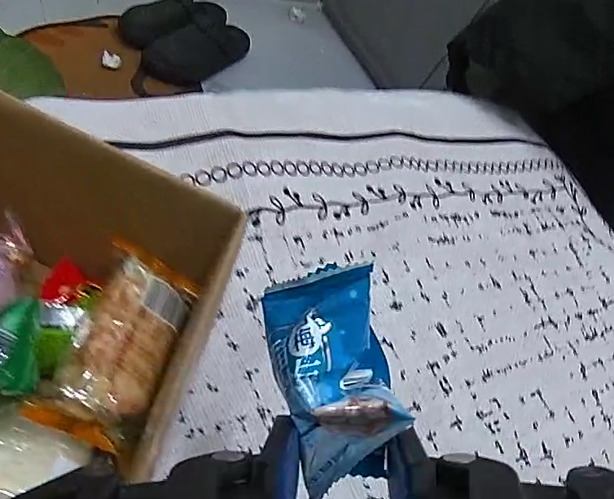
Prompt: How far does the spot at (576, 430) lie from the point of view of this shot (mm)? Answer in a sentence.
Response: The spot at (576, 430) sits 381mm from the camera.

Prompt: How far is the spot at (189, 292) from the spot at (441, 470) (mm)? Answer in a sentence.
Response: Measured in 3D, the distance from the spot at (189, 292) to the spot at (441, 470) is 198mm.

Prompt: depth from camera for the spot at (225, 8)
Answer in mm. Answer in a sentence.
Response: From the lens, the spot at (225, 8) is about 1303mm away.

